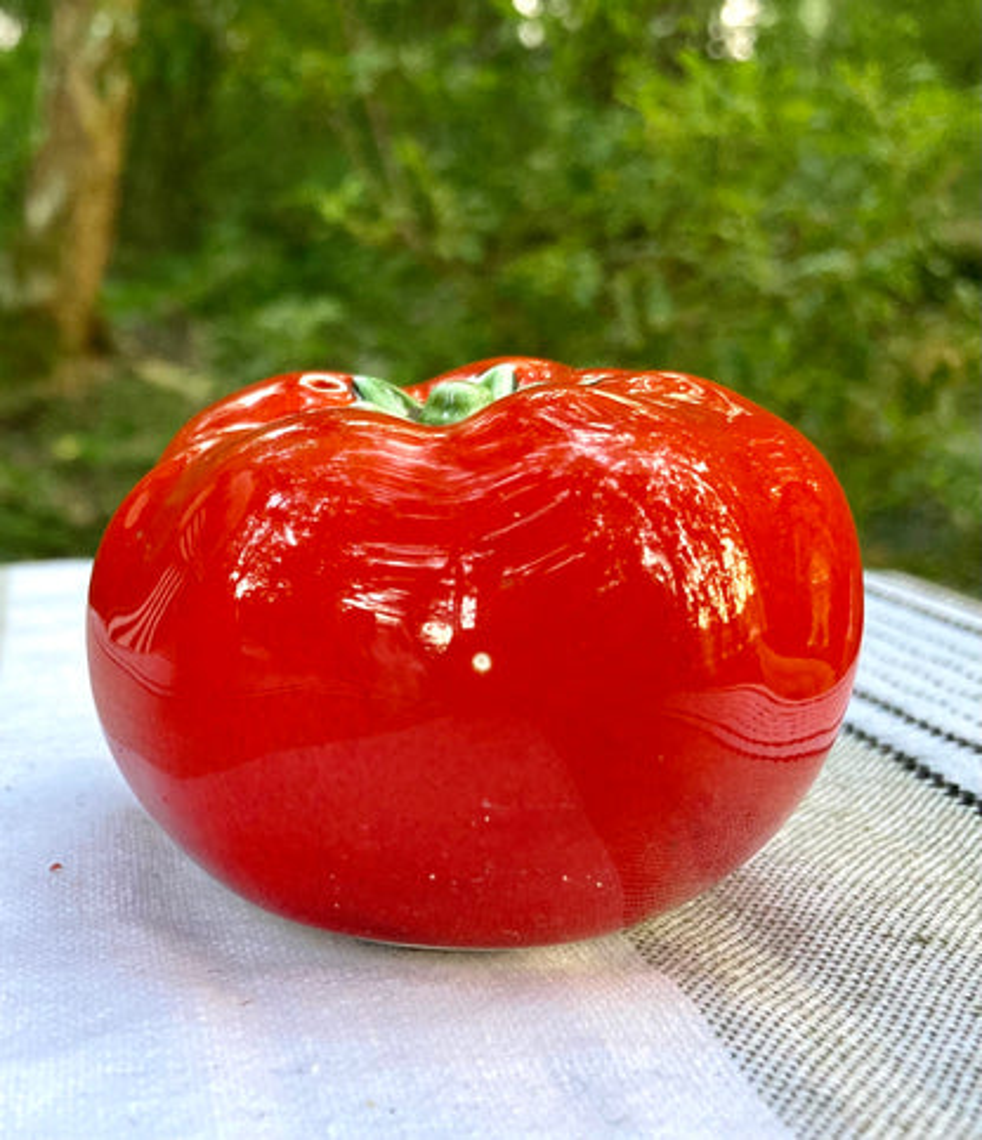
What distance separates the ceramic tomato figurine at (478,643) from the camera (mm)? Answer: Maybe 279 mm.
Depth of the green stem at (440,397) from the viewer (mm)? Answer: The green stem at (440,397) sits about 320 mm away.
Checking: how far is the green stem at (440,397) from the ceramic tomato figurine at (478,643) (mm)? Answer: It comes to 55 mm.
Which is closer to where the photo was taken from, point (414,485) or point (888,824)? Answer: That's point (414,485).
